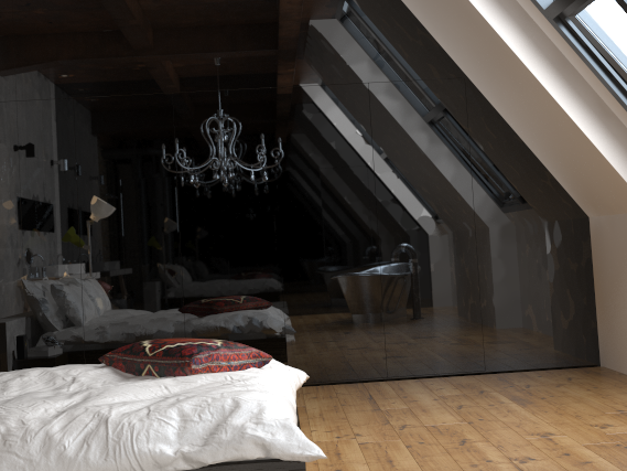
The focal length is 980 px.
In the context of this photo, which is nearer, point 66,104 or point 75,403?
point 75,403

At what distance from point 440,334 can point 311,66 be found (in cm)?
200

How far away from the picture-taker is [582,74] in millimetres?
5519

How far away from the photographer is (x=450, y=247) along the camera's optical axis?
6591 mm

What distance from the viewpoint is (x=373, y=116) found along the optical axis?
6586 mm

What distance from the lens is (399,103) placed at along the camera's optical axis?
6594 millimetres

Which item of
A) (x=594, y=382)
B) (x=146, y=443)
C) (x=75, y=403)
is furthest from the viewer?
(x=594, y=382)

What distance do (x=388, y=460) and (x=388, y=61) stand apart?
10.7ft

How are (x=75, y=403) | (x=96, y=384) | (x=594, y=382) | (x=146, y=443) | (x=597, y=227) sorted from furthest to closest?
(x=597, y=227), (x=594, y=382), (x=96, y=384), (x=75, y=403), (x=146, y=443)

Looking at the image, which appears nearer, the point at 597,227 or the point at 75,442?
the point at 75,442

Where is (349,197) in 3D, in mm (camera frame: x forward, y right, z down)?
(6569, 245, -254)

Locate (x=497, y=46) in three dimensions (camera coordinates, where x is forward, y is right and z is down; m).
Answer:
(5.69, 1.08, -1.11)

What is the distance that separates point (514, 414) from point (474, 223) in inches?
73.4

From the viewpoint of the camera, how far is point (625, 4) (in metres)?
4.46

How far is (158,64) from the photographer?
21.4ft

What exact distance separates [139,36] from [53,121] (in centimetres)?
81

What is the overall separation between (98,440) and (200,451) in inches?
13.7

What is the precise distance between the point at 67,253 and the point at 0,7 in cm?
171

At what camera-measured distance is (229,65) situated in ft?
21.5

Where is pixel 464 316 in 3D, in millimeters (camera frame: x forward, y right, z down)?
(6592, 1015, 538)

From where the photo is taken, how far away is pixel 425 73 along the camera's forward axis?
661cm

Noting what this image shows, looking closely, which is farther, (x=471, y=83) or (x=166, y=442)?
(x=471, y=83)

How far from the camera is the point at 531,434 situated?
4498 mm
